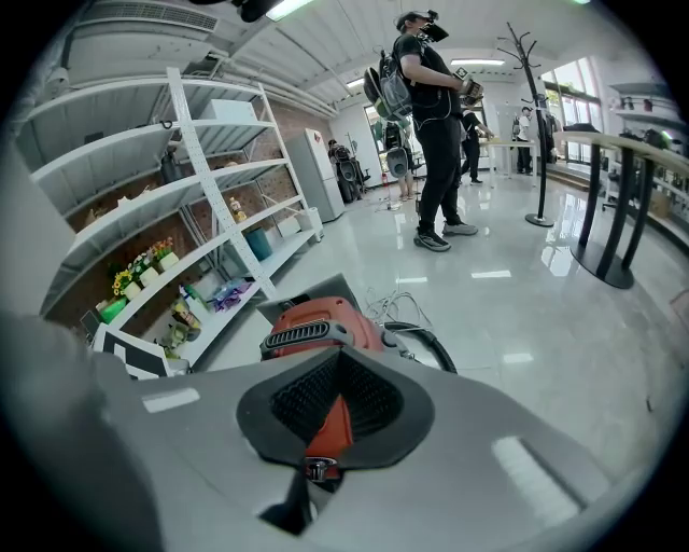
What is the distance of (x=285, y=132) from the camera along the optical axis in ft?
7.459

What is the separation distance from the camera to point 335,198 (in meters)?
2.555

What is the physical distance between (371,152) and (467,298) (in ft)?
16.437

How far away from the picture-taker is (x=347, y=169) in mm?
3217

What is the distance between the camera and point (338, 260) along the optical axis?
53.96 inches

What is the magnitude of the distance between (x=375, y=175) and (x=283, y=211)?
3.569 m

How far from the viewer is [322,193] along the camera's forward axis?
2349 millimetres

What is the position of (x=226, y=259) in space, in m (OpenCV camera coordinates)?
(-1.126, -0.154, 1.383)

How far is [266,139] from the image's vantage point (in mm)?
1894

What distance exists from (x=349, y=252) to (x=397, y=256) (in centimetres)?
45.1

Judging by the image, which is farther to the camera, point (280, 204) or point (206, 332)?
point (280, 204)

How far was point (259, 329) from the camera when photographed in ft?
3.015

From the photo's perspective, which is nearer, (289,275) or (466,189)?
(289,275)

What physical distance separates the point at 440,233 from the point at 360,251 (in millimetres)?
705

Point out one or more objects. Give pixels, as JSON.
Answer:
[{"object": "white shelf", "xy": [193, 184]}, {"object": "person", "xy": [432, 120]}]

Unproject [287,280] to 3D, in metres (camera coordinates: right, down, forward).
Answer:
(-0.467, 0.048, 1.346)

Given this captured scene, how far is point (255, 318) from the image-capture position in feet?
3.360

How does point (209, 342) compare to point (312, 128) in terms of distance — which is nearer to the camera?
point (209, 342)
